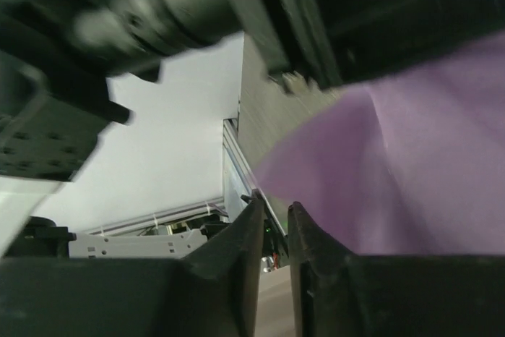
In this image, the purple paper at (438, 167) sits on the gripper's right.
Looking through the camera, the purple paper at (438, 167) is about 8.9 inches away.
